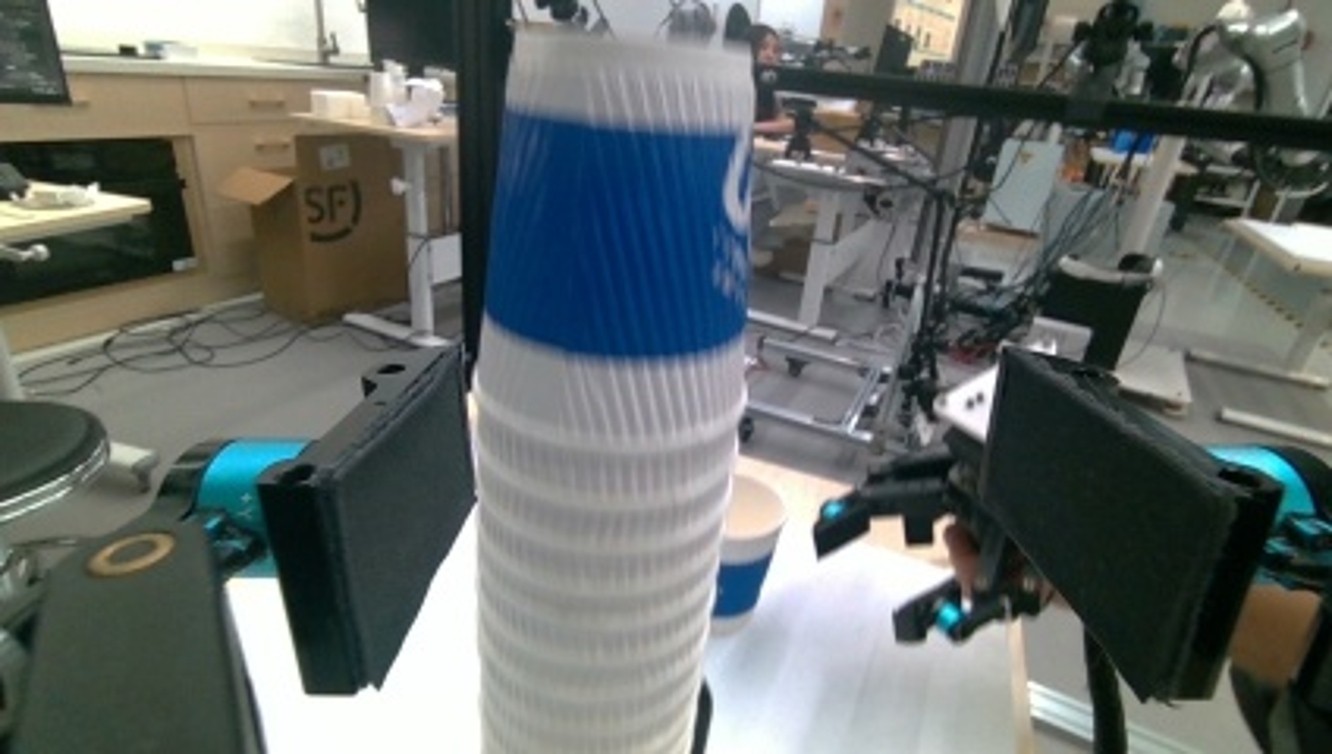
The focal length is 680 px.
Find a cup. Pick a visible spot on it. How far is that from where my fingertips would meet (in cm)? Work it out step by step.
Where the fingertips would meet: pixel (724, 421), depth ≈ 11.4 cm
Cup: pixel (755, 510), depth ≈ 46.8 cm
Ahead = object depth − fingertip depth = 46.8 − 11.4 = 35.4 cm
Right of the fingertips ≈ 5.2 cm
Down from the fingertips ≈ 8.4 cm
Straight-line distance = √(ahead² + right² + down²) = √(35.4² + 5.2² + 8.4²) = 36.8 cm
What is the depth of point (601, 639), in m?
0.193
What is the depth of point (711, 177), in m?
0.158
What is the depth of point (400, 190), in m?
2.074
